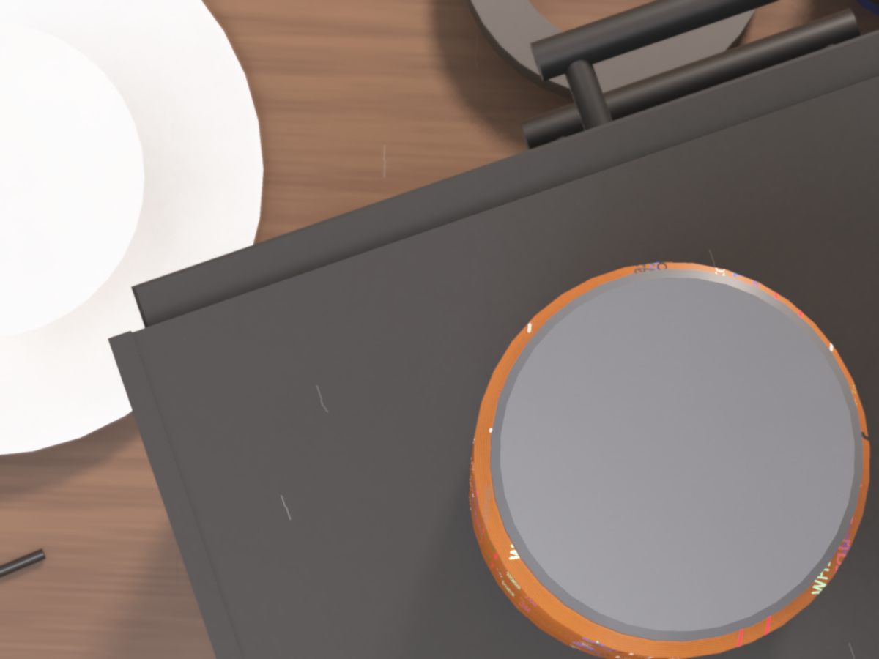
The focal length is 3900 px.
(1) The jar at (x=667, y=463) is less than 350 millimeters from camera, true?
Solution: No.
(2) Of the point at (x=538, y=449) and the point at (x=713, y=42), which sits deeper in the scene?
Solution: point at (x=713, y=42)
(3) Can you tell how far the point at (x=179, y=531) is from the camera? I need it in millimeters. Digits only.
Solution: 960
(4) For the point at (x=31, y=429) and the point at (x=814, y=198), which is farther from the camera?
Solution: point at (x=31, y=429)
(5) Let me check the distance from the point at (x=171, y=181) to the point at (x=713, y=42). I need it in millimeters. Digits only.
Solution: 201
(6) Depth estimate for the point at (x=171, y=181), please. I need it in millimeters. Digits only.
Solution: 1404
